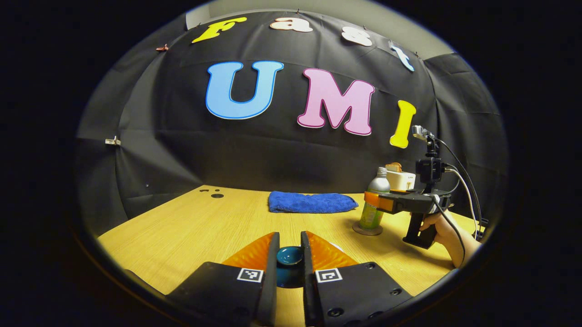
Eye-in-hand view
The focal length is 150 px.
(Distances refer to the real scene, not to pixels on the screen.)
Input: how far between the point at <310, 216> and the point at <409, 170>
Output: It's about 28.7 inches.
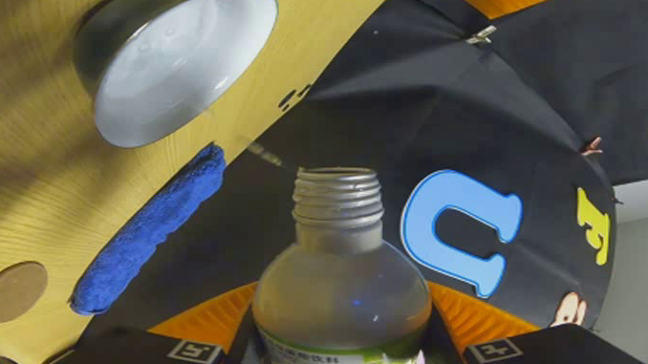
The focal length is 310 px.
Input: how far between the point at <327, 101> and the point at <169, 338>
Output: It's about 24.2 inches.
